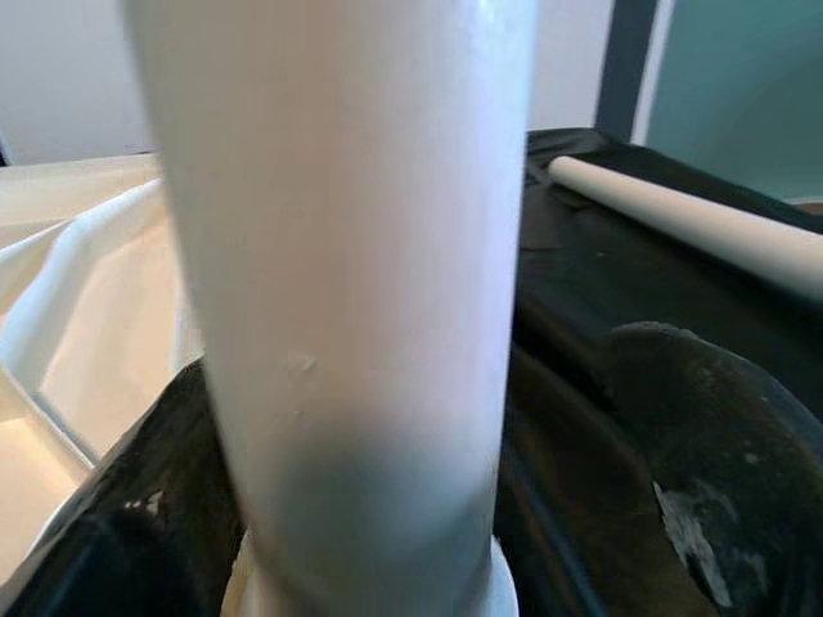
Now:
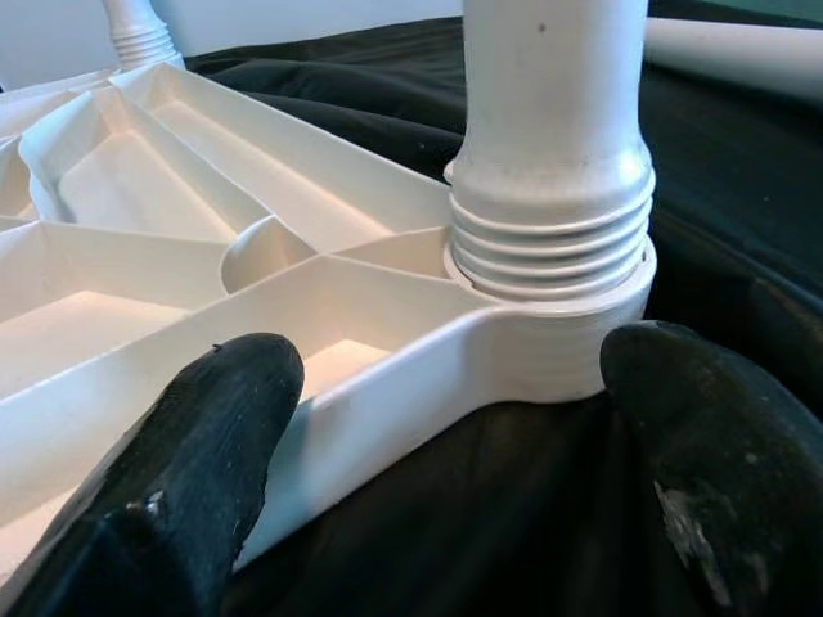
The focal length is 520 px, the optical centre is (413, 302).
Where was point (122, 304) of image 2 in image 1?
hidden
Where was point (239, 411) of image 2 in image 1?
on the gripper
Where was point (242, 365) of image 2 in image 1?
on the gripper
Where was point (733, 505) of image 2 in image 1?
on the gripper
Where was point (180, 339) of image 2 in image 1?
hidden
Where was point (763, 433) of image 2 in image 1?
on the gripper
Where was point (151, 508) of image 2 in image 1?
on the gripper
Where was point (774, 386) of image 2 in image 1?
on the gripper
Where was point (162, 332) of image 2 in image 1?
hidden
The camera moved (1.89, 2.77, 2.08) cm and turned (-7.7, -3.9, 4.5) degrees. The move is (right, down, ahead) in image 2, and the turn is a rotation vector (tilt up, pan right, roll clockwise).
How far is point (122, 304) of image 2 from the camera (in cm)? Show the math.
In image 1: hidden, so can't triangulate
Depth: about 18.7 cm
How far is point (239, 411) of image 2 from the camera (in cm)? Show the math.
In image 1: it moves with the camera, so can't triangulate
Depth: about 7.2 cm
